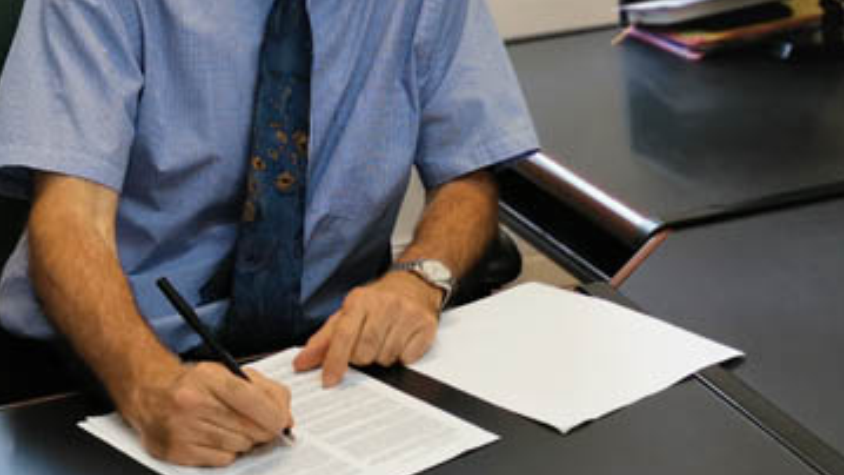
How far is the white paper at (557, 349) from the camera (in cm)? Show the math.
Edge pixels: (412, 369), (741, 353)
True size ≈ 29.1 cm
Size in the image = sqrt((741 - 412)^2 + (369 - 353)^2) = 329 px
Focal length ≈ 1590 px
Distance from the camera = focal length * true size / size in the image = 1590 * 29.1 / 329 = 140.6 cm
